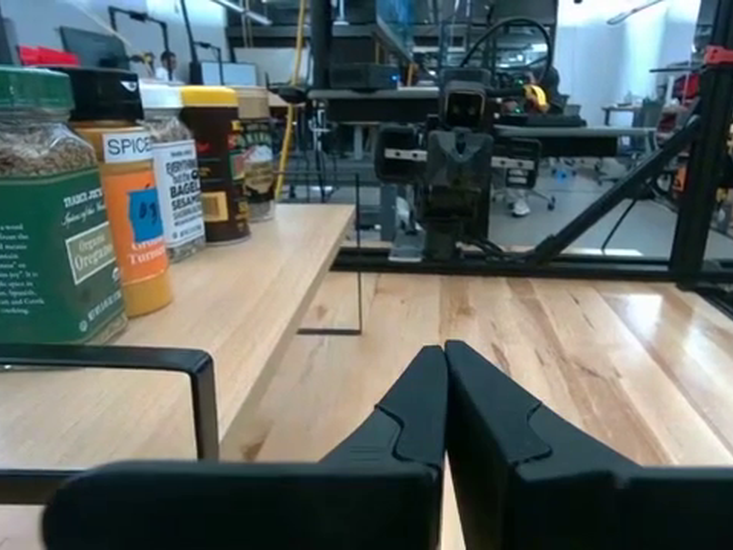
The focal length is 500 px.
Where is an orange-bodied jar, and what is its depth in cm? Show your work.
Location: (109, 112)
Edges: (94, 68), (159, 307)
Size in the image = sqrt((159 - 94)^2 + (307 - 68)^2) = 248 px
Actual size ≈ 10.9 cm
Depth = focal length * actual size / size in the image = 500 * 10.9 / 248 = 22.0 cm
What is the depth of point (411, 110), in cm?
114.0
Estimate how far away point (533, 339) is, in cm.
55.3
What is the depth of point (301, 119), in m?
1.23
